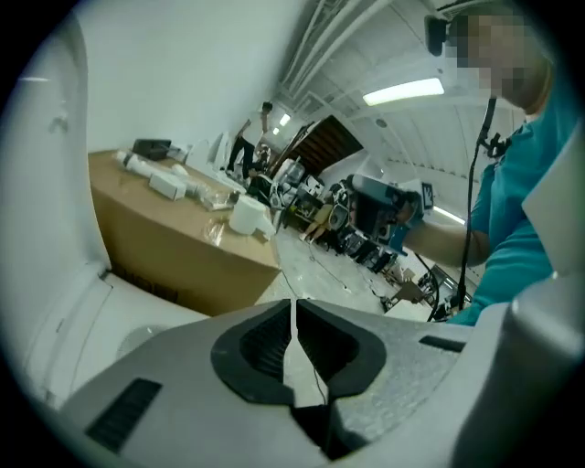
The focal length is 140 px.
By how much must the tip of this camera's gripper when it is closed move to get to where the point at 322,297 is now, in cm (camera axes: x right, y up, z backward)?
(31.4, -70.3, -139.3)

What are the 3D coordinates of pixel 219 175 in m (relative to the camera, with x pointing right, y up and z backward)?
(-1.004, 0.764, -1.659)

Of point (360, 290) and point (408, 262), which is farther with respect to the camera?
point (408, 262)

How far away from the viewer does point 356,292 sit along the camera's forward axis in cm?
210.0

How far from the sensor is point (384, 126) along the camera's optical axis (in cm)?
203.6

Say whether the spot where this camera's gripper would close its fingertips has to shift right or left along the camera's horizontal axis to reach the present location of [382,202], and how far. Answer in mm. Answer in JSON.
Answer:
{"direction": "right", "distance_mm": 140}

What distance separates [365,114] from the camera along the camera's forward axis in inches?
75.91

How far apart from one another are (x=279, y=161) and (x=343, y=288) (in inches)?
152.14

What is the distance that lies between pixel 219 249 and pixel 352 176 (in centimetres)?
31.8

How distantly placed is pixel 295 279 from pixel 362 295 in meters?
1.406

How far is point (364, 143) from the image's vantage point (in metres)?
2.859

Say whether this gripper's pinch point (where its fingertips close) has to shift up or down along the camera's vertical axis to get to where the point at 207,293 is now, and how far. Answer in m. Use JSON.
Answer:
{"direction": "down", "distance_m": 0.124}

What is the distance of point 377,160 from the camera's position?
3.131 metres

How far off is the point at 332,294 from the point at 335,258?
4.544ft

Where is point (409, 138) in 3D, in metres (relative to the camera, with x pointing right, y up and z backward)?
(2.158, 1.762, -1.833)

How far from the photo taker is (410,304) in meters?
1.354

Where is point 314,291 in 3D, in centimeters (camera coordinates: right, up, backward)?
(23.9, -68.6, -153.4)

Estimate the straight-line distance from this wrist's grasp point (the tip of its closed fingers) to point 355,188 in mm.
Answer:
184

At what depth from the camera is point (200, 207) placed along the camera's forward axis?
42.5 centimetres

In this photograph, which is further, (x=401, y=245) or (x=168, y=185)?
(x=168, y=185)

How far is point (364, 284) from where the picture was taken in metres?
2.590

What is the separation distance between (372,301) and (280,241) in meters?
1.951

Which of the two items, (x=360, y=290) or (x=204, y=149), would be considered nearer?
(x=204, y=149)

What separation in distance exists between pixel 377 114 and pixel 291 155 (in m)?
2.630

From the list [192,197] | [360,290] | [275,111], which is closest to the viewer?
[192,197]

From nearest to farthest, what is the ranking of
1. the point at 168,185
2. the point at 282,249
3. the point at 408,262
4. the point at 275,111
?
the point at 168,185 < the point at 282,249 < the point at 275,111 < the point at 408,262

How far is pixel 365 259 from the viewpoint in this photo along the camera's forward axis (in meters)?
3.757
